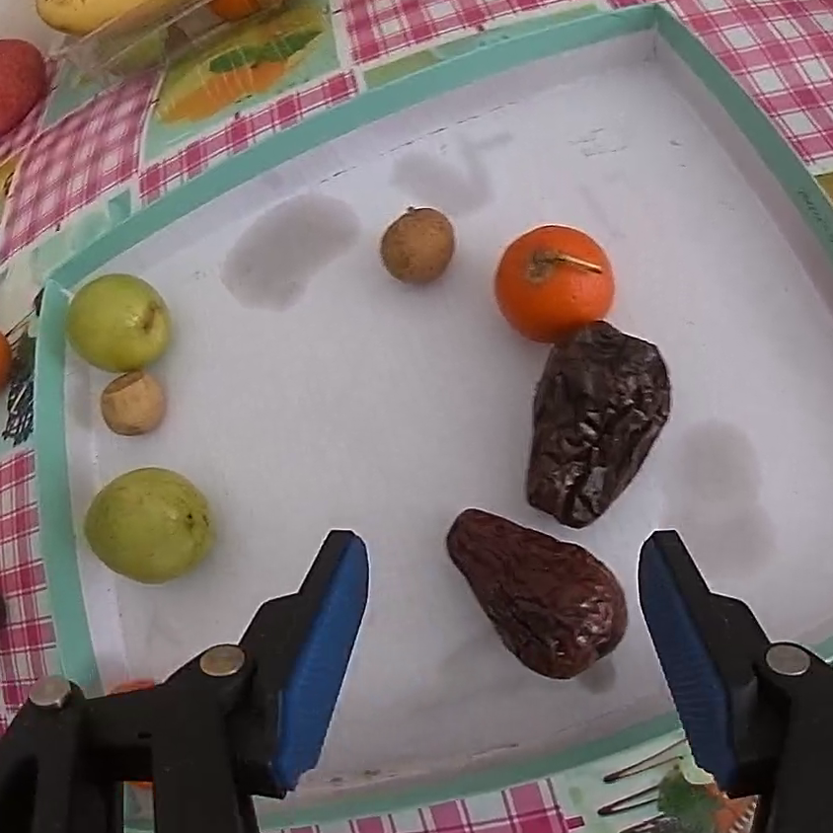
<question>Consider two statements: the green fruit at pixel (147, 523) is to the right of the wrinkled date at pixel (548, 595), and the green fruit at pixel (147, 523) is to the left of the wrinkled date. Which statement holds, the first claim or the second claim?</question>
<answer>the second claim</answer>
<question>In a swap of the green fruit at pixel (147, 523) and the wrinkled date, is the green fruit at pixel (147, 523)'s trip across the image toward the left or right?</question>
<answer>right</answer>
